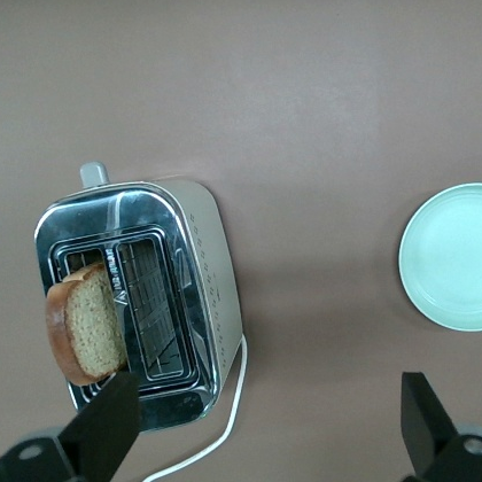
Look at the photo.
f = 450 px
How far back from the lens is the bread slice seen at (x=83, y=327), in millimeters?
406 millimeters
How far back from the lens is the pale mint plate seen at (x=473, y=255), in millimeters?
601 millimeters
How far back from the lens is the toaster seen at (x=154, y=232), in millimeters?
424 millimeters
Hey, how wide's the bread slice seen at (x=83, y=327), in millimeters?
67 millimeters
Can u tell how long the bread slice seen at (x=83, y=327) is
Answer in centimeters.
10.1 centimeters
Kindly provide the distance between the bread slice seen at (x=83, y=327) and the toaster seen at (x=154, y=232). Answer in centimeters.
10.7 centimeters
